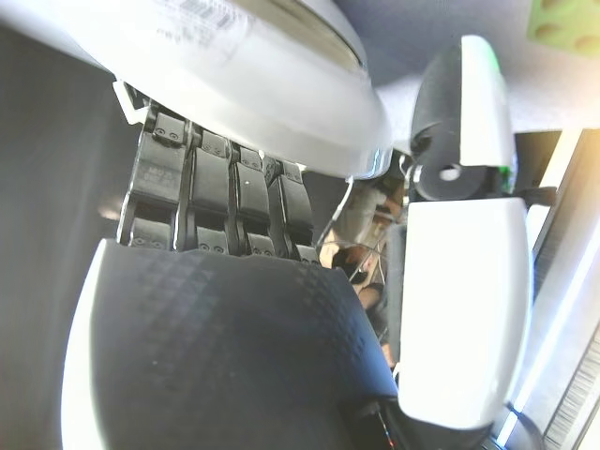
[request] Point (561, 378) or point (11, 259): which one is nearer the camera?
1: point (11, 259)
2: point (561, 378)
[reply] 2
[request] What distance is there between point (90, 141) and point (561, 378)?
1: 94 cm
2: 186 cm
[reply] 1
[request] Find the distance between point (39, 401) and the camera.
1: 140 cm
2: 70 cm
[reply] 2
[request] How far away from the viewer does point (90, 141) sit?
1: 105 cm
2: 68 cm
[reply] 2
[request] Estimate depth: point (575, 369).
1: 22 cm
2: 59 cm
3: 36 cm
4: 13 cm
[reply] 3
[request] What's the distance from my viewpoint to point (558, 125)?
1: 7 cm
2: 12 cm
3: 3 cm
4: 24 cm
[reply] 4
[request] If I drew a straight line from point (545, 105) to point (39, 401), how long would it be?
1: 60 cm
2: 103 cm
[reply] 2
